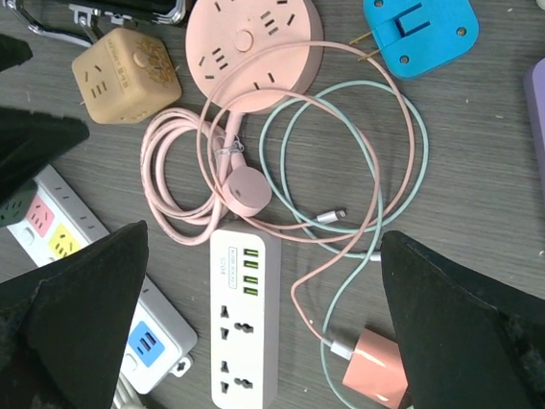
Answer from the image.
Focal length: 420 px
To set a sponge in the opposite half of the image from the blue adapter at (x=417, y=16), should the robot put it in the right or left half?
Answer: left
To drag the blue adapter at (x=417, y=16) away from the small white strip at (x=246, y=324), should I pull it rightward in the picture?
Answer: yes
